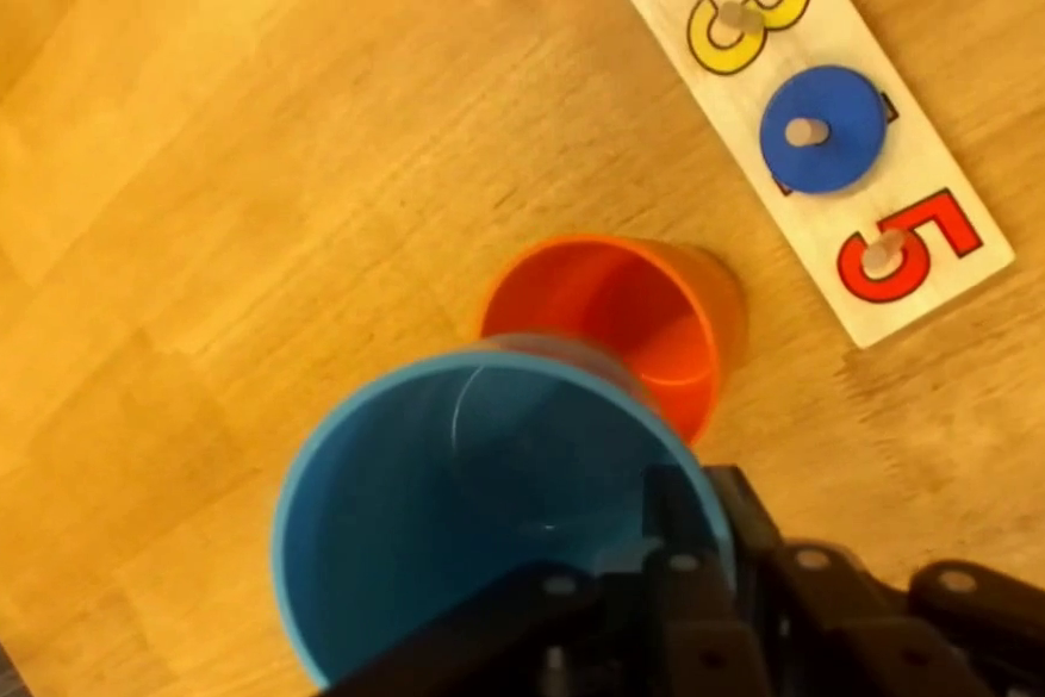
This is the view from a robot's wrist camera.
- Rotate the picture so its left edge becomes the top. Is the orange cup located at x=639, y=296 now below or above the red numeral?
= above
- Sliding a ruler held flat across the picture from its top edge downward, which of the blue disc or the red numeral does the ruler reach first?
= the blue disc
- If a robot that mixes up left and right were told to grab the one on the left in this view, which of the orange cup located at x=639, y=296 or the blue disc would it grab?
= the blue disc
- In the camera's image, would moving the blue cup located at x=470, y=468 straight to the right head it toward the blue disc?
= yes
